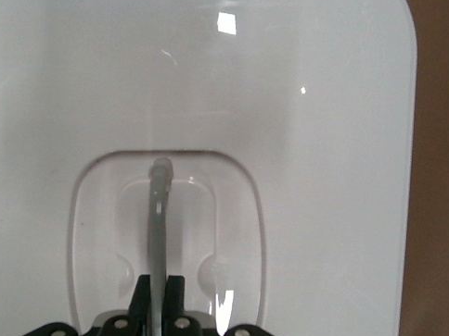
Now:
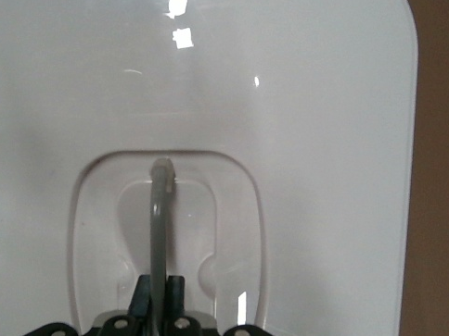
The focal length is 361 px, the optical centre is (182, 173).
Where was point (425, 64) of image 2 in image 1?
hidden
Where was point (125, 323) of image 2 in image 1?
on the gripper
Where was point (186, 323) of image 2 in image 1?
on the gripper
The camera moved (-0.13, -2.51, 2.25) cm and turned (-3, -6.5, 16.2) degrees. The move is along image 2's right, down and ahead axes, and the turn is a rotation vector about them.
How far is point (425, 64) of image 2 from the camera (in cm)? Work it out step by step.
Match in image 1: hidden, so can't triangulate
Estimated depth ≈ 47.6 cm
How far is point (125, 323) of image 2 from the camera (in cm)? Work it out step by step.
Match in image 1: it moves with the camera, so can't triangulate
Estimated depth ≈ 11.8 cm
